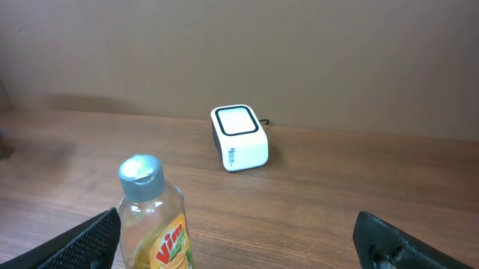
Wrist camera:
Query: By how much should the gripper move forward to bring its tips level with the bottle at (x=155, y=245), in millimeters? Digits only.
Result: 66
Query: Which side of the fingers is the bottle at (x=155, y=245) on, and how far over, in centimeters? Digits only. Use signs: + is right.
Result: -7
